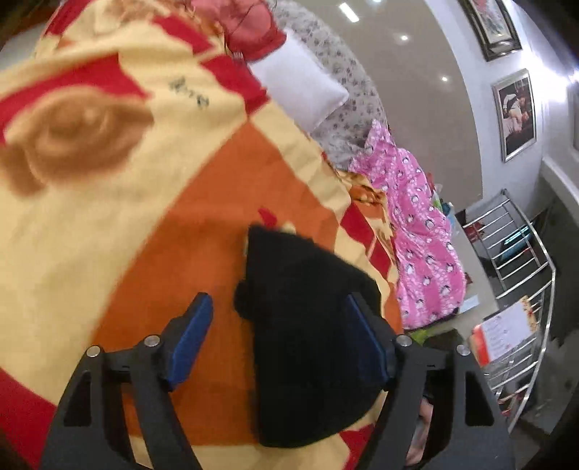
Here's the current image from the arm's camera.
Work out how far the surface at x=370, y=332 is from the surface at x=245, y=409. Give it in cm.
9.7

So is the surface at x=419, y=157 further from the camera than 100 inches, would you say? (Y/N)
N

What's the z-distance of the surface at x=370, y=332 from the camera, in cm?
8.3

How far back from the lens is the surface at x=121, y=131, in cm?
12.1

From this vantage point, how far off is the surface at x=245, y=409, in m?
0.111

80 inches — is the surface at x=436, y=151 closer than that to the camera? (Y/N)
Y

